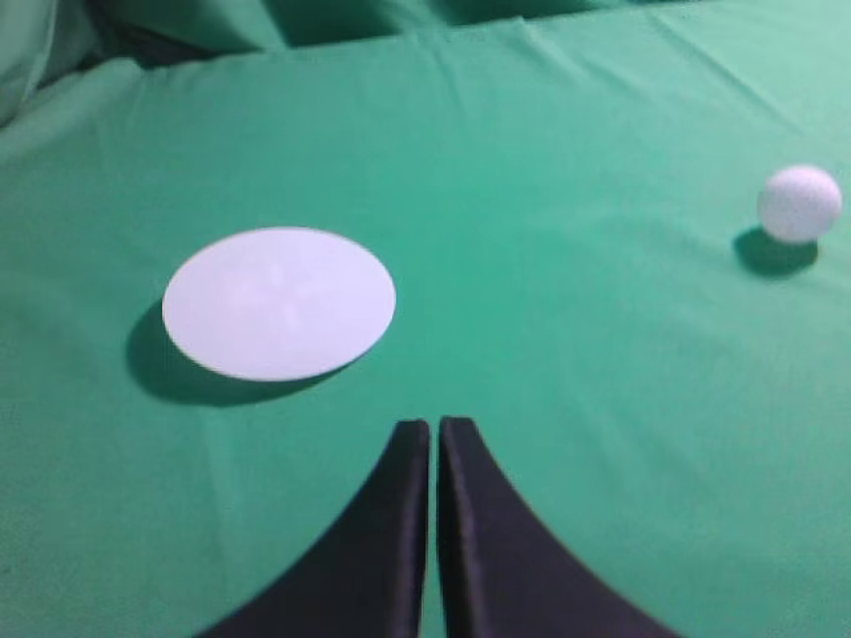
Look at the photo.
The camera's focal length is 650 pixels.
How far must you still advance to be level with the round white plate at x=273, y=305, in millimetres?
Approx. 217 mm.
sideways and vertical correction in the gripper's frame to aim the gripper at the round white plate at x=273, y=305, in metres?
Left by 0.084 m, down by 0.055 m.
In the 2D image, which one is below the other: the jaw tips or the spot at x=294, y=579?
The spot at x=294, y=579.
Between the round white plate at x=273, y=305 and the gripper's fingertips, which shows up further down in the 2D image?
The gripper's fingertips.
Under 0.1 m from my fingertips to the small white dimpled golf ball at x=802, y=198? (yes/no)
No.
